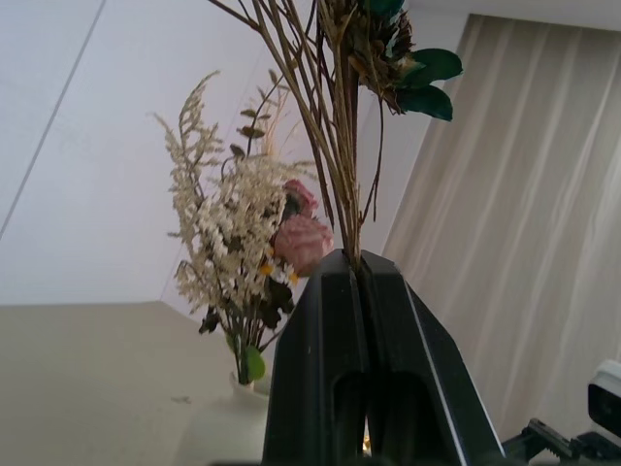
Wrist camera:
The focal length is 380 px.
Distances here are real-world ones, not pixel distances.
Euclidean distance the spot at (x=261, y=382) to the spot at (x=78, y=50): 56.1 cm
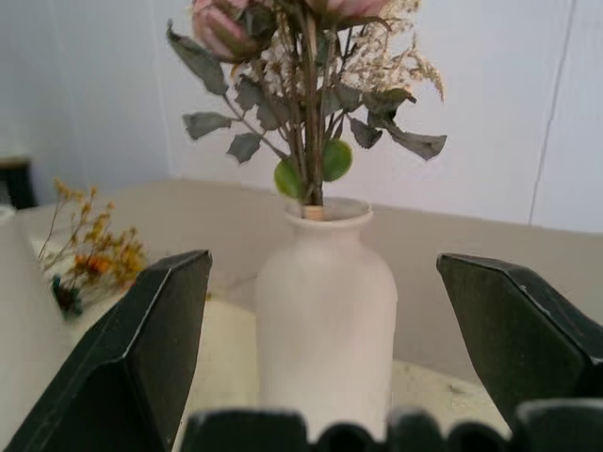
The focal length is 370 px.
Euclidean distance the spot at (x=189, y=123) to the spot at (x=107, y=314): 18.8 cm
